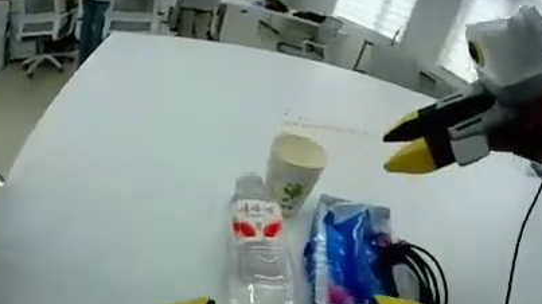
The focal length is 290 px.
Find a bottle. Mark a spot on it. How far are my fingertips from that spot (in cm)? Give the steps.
Where the fingertips would meet: at (285, 285), depth ~ 12.4 cm
Bottle: at (260, 275), depth ~ 23.8 cm
Forward = object depth - fingertip depth = 23.8 - 12.4 = 11.4 cm
Right of the fingertips ~ -2.5 cm
Down from the fingertips ~ 3.7 cm
Distance = sqrt(forward**2 + right**2 + down**2) = sqrt(11.4**2 + (-2.5)**2 + 3.7**2) = 12.2 cm
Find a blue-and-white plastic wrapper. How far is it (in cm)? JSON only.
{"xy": [350, 232], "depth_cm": 31.2}
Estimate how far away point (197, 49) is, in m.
0.810
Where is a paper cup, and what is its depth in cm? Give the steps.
Pixel: (299, 158)
Opposite edges: (269, 163), (314, 186)
Span in the image = sqrt((314 - 269)**2 + (186 - 163)**2) = 51 px
Actual span ~ 5.6 cm
Distance from the camera = focal length * actual span / span in the image = 290 * 5.6 / 51 = 31.8 cm
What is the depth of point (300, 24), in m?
3.342
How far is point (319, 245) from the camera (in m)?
0.293
